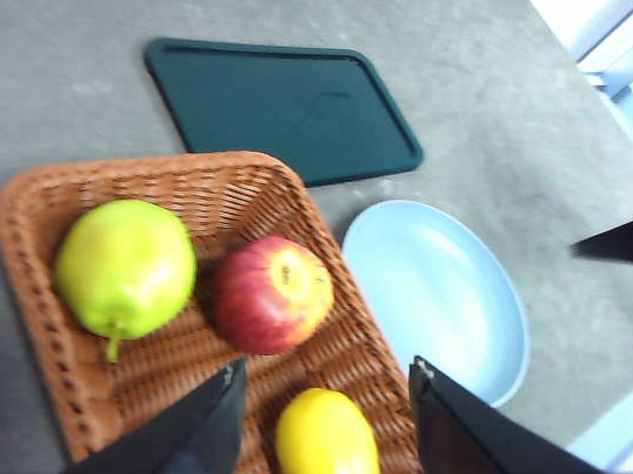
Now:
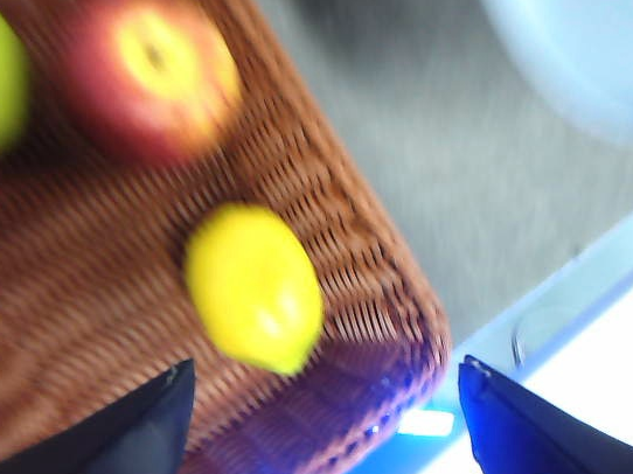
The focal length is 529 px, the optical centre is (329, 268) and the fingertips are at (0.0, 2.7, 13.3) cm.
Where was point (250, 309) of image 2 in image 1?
[332, 463]
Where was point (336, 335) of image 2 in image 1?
out of view
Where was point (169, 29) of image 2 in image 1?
[300, 259]
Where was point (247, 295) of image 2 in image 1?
[332, 452]
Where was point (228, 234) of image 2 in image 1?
[318, 404]
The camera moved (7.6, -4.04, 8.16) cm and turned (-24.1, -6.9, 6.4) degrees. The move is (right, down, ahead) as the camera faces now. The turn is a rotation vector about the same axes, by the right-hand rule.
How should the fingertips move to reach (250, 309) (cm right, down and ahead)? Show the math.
Match in image 1: (332, 463)
Lens distortion: small
With the camera's turn undone = (332, 463) rotated by (24.1, 6.9, -6.4) degrees = (403, 228)
Parallax in x = 403 - 250 = 153 px
Pixels from centre = 403 - 329 = 74 px
Depth = (focal length * move right - pixels from centre * move ahead) / parallax = (529 * 7.6 - 74 * 8.16) / 153 = (4020.4 - 603.84) / 153 = 3416.56 / 153 = 22.3 cm
Right of the camera = (x - centre x) * depth / focal length = (250 - 329) * 22.3 / 529 = -3.3 cm
Down from the camera = (y - centre y) * depth / focal length = (309 - 268) * 22.3 / 529 = 1.7 cm
Offset = (right, down, depth) - fingertips = (-3.3, 1.7, 22.3) - (0.0, 2.7, 13.3) = (-3.3, -1.0, 9.0) cm
Between the fingers? no
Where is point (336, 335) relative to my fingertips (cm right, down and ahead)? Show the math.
Match in image 1: out of view, so can't triangulate
Estimated depth ~ 28.8 cm
Right of the camera = (x - centre x) * depth / focal length = (336 - 329) * 28.8 / 529 = 0.4 cm
Down from the camera = (y - centre y) * depth / focal length = (335 - 268) * 28.8 / 529 = 3.6 cm
Offset = (right, down, depth) - fingertips = (0.4, 3.6, 28.8) - (0.0, 2.7, 13.3) = (0.4, 0.9, 15.5) cm
Between the fingers? no
